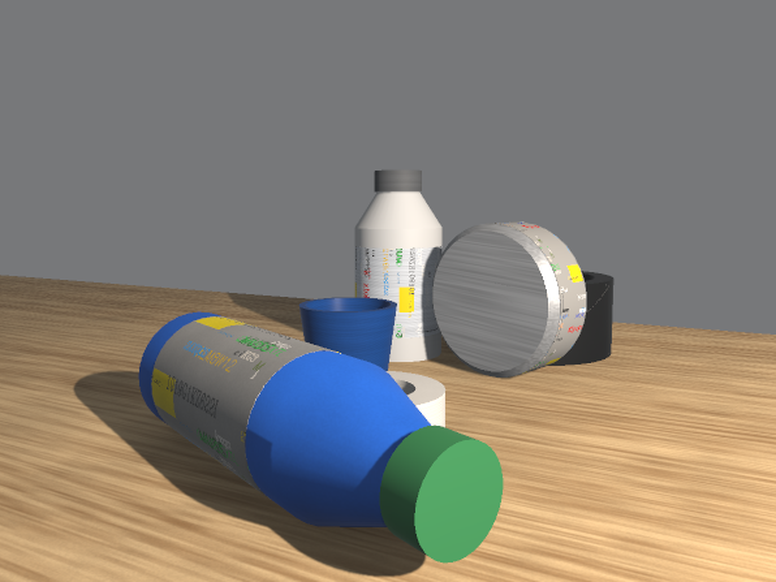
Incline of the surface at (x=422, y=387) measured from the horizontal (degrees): 1
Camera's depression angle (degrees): 8
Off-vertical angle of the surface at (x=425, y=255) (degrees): 0
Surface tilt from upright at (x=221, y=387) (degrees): 29
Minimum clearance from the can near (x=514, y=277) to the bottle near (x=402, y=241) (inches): 0.3
